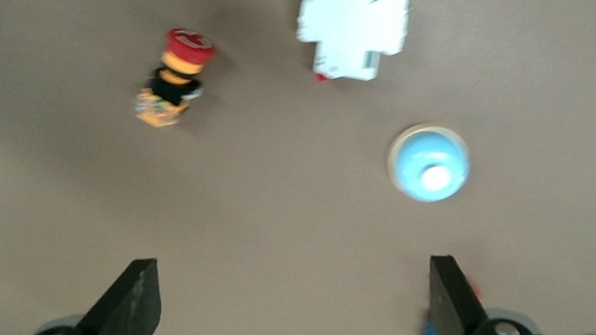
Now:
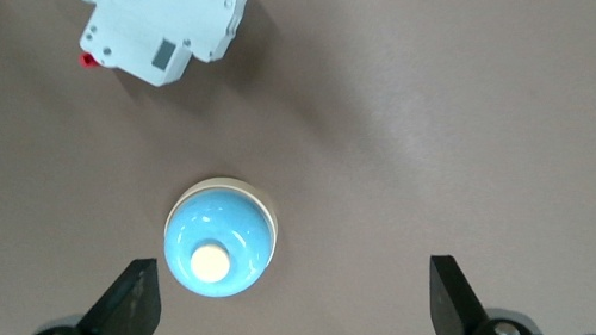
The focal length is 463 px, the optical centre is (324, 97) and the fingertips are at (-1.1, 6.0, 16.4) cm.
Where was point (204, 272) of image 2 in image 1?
[432, 185]
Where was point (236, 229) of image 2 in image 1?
[440, 154]
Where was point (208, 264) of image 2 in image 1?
[434, 179]
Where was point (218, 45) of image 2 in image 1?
[400, 42]
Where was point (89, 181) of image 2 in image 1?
[332, 152]
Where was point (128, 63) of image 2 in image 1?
[348, 72]
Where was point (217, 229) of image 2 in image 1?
[429, 157]
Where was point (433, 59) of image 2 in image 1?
[538, 0]
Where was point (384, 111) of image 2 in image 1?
[514, 46]
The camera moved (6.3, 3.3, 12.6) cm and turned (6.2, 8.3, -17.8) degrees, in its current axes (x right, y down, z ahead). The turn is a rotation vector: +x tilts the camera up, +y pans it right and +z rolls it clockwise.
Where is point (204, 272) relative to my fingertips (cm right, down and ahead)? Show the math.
In image 1: (432, 185)
Lens distortion: small
Without the rotation = (432, 185) rotated by (-6.2, -8.3, 17.8) degrees = (326, 254)
Shift in x = 326 - 204 = 122 px
Pixels from centre = 326 - 324 = 2 px
Depth = (focal length * move right - pixels from centre * move ahead) / shift = (463 * 6.3 - 2 * 12.6) / 122 = (2916.9 - 25.2) / 122 = 2891.7 / 122 = 23.7 cm
Right of the camera = (x - centre x) * depth / focal length = (204 - 324) * 23.7 / 463 = -6.1 cm
Down from the camera = (y - centre y) * depth / focal length = (272 - 97) * 23.7 / 463 = 9.0 cm
From the fingertips = (right, down, depth) - fingertips = (-6.1, 9.0, 23.7) - (-1.1, 6.0, 16.4) = (-5.0, 3.0, 7.3) cm
If I closed now, would that point be between the fingertips? no
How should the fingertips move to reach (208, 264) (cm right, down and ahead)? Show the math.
In image 1: (434, 179)
Lens distortion: small
Without the rotation = (434, 179) rotated by (-6.2, -8.3, 17.8) degrees = (330, 249)
Shift in x = 330 - 208 = 122 px
Pixels from centre = 330 - 324 = 6 px
Depth = (focal length * move right - pixels from centre * move ahead) / shift = (463 * 6.3 - 6 * 12.6) / 122 = (2916.9 - 75.6) / 122 = 2841.3 / 122 = 23.3 cm
Right of the camera = (x - centre x) * depth / focal length = (208 - 324) * 23.3 / 463 = -5.8 cm
Down from the camera = (y - centre y) * depth / focal length = (264 - 97) * 23.3 / 463 = 8.4 cm
From the fingertips = (right, down, depth) - fingertips = (-5.8, 8.4, 23.3) - (-1.1, 6.0, 16.4) = (-4.7, 2.4, 6.9) cm
If I closed now, would that point be between the fingertips? no
